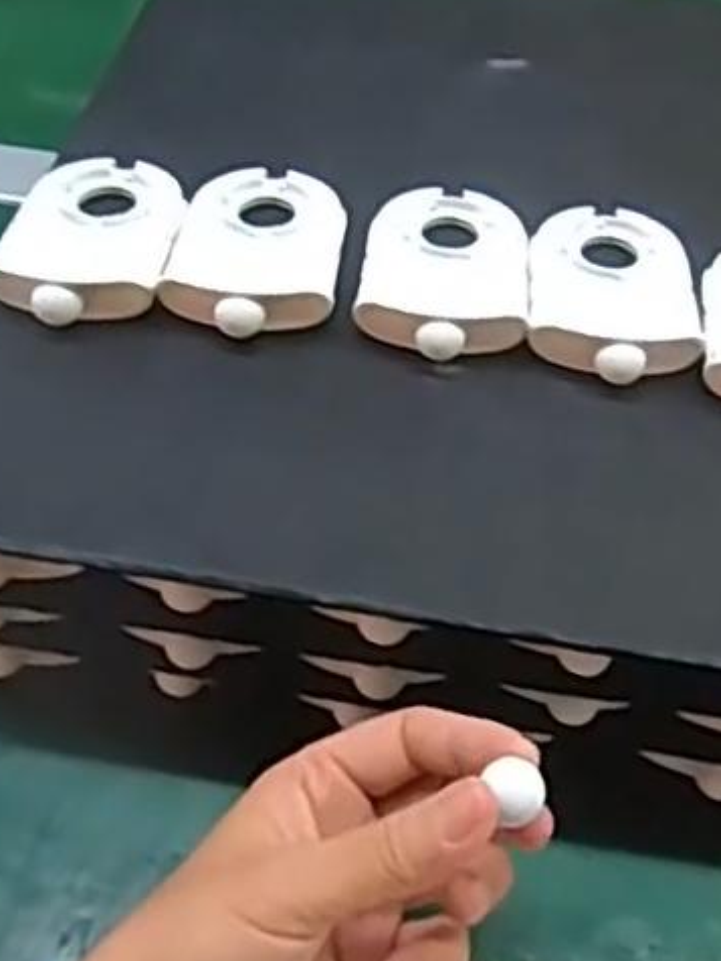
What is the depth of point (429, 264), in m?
0.45
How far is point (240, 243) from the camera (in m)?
0.45
